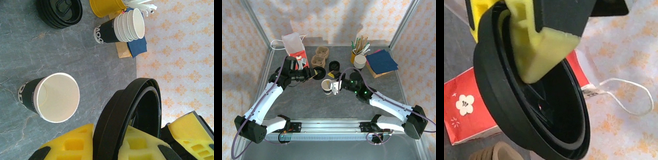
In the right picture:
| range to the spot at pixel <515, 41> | 140 millimeters |
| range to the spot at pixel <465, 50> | 605 millimeters |
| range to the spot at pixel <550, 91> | 172 millimeters |
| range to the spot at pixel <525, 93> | 148 millimeters |
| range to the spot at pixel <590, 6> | 157 millimeters |
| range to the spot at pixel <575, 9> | 145 millimeters |
